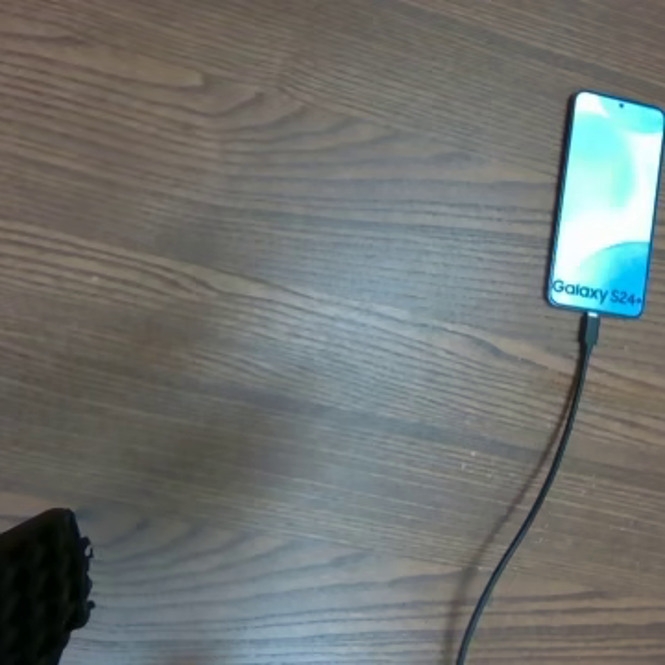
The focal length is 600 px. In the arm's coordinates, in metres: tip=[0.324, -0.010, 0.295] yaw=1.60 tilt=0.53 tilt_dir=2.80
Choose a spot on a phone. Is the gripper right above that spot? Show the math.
Phone: pixel (601, 257)
Where the gripper would land: (275, 401)
Offset right in the picture ≈ 0.227 m
Offset up in the picture ≈ 0.101 m
Picture right, in the arm's axes = (cos(yaw), sin(yaw)) = (cos(1.60), sin(1.60)) = (-0.029, 1.000)
Picture up, in the arm's axes = (-sin(yaw), cos(yaw)) = (-1.000, -0.029)
Move = offset right × picture right + offset up × picture up = 0.227 × (-0.029, 1.000) + 0.101 × (-1.000, -0.029) = (-0.108, 0.224) m
Target = tip + move = (0.324, -0.010) + (-0.108, 0.224) = (0.216, 0.214) m
Length of the move = √((-0.108)² + 0.224²) = 0.249 m
Lined up (within 0.02 m)? 0.249 ≥ 0.02, so no
